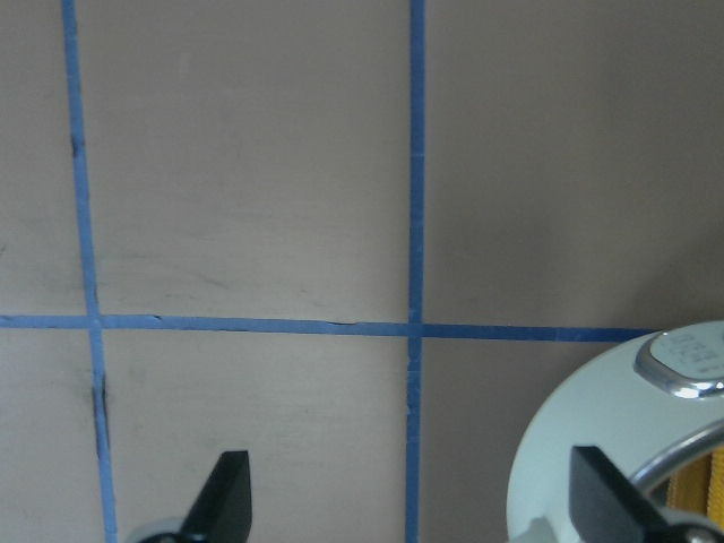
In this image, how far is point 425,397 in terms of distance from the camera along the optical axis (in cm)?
37.6

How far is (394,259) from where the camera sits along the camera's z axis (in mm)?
364

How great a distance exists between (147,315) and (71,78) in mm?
175

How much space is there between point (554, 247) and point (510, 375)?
9.4 centimetres

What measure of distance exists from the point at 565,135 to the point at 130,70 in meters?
0.30

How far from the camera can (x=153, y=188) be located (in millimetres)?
373

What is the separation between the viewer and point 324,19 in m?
0.34

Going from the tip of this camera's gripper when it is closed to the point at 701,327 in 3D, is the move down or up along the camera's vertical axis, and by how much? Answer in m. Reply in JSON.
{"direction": "up", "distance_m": 0.027}

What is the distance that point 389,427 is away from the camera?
1.253 ft

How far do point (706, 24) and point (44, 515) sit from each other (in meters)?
0.60

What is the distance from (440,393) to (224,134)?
0.778ft

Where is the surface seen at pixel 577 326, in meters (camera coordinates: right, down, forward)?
(0.144, 0.038, 0.358)

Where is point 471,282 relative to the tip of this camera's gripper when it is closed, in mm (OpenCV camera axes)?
(60, -50, 200)

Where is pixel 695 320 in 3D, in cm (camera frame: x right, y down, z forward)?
(22.0, 3.4, 35.0)

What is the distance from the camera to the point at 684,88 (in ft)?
1.08

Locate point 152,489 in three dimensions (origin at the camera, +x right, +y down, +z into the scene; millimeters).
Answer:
(-168, 171, 408)

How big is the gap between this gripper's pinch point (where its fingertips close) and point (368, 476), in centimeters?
24.8

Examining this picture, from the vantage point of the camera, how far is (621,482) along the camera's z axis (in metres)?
0.12

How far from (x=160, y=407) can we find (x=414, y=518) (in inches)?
8.23

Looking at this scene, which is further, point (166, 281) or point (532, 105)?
point (166, 281)

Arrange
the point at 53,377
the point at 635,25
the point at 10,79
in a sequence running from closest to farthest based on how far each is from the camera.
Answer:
the point at 635,25, the point at 10,79, the point at 53,377

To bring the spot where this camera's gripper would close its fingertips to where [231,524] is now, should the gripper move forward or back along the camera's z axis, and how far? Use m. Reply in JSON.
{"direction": "back", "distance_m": 0.035}

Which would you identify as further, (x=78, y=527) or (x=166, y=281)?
(x=78, y=527)

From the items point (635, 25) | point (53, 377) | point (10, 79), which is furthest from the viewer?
point (53, 377)

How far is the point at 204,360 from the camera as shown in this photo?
0.39m

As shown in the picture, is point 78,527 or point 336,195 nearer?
point 336,195

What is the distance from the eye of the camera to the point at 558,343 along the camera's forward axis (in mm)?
361
